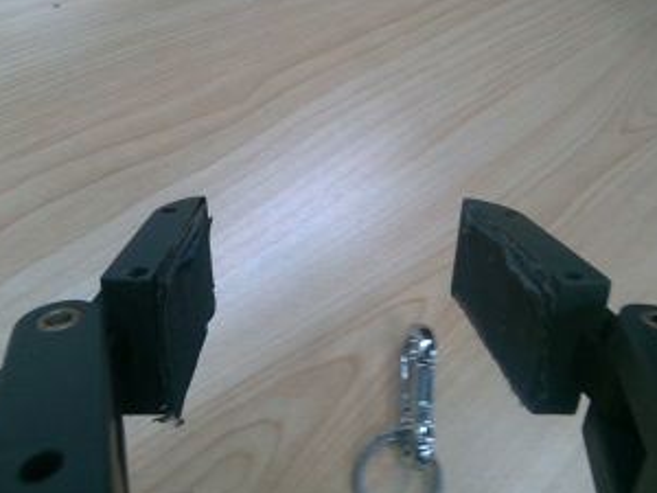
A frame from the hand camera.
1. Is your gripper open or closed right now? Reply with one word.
Open
2. How far away does the surface at [623, 23] sit from the point where this was shot? Tell me briefly.
About 33.9 cm.
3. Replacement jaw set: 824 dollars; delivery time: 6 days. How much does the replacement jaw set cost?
The replacement jaw set costs 824 dollars.
4. Estimate the distance between the camera and the clip located at [415, 402]. Answer in a sentence.
It's 16.4 cm away.
5. What's the distance to the surface at [231, 125] from the camera position? Tell me briefly.
About 21.4 cm from the camera.
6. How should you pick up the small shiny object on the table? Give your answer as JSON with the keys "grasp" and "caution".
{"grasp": "close the jaws gently on either side of its narrow metal body", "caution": "the loose ring may swing or catch as you lift"}
7. The surface at [266, 7] and the surface at [410, 288]: which one is nearer to the camera? Answer in a sentence.
The nearer one is the surface at [410, 288].
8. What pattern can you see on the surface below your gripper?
Pale, wavy wood grain
